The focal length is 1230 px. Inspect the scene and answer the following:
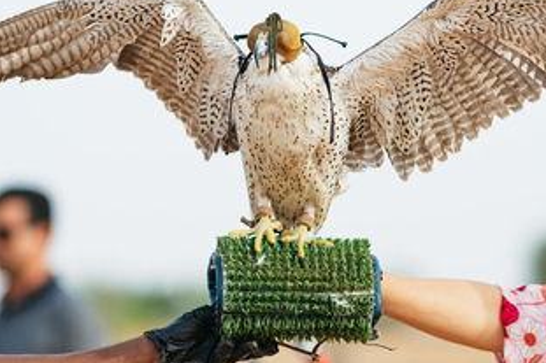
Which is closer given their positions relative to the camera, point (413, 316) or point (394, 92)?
point (413, 316)

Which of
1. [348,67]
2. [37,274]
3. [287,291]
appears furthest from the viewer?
[37,274]

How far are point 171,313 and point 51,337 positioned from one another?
1367 inches

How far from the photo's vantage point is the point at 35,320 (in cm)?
471

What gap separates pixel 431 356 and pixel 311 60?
32.5m

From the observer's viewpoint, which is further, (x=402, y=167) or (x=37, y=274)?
(x=37, y=274)

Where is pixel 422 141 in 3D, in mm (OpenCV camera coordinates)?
(329, -89, 2703)

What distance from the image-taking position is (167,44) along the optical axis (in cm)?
275

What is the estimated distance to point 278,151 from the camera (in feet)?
7.95

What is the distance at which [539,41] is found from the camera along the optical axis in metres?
2.59

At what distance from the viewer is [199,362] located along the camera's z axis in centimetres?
222

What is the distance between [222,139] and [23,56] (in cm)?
46

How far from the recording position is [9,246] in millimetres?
4847

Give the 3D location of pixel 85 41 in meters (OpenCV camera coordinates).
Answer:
(-0.41, -0.30, 2.73)

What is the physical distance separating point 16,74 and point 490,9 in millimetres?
1019

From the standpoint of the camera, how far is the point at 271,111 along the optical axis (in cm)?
242

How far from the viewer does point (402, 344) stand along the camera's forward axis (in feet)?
122

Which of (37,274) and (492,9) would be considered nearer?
(492,9)

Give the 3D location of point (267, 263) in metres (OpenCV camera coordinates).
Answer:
(-0.01, 0.15, 2.22)

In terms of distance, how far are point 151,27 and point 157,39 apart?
33 mm

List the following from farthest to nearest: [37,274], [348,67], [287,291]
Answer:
[37,274], [348,67], [287,291]

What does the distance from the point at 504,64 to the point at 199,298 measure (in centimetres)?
3423

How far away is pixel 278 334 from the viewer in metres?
2.18
